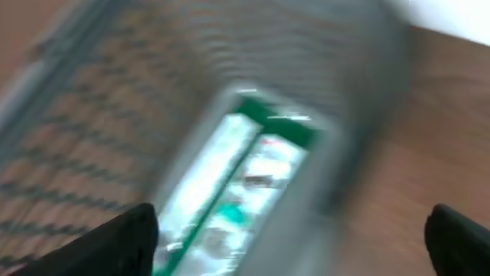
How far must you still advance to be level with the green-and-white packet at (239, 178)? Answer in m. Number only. 0.286
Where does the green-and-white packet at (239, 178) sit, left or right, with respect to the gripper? left
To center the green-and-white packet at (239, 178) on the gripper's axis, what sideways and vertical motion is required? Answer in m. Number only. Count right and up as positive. (-0.071, -0.209)
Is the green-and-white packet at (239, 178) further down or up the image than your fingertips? up
